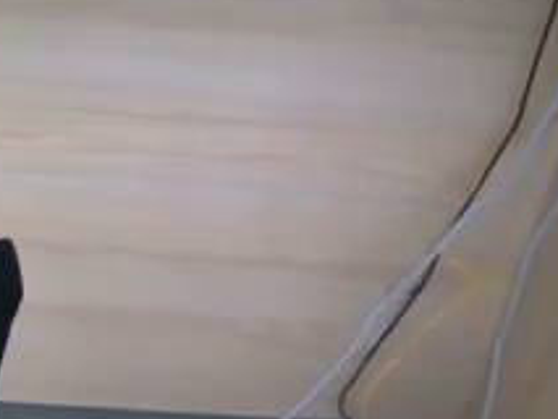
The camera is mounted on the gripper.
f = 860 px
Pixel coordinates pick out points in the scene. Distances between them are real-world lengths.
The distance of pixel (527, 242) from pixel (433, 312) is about 0.171 metres.
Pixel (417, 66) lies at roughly 0.946 metres from the camera.
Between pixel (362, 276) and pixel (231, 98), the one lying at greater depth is pixel (362, 276).
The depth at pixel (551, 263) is 1.000 metres.
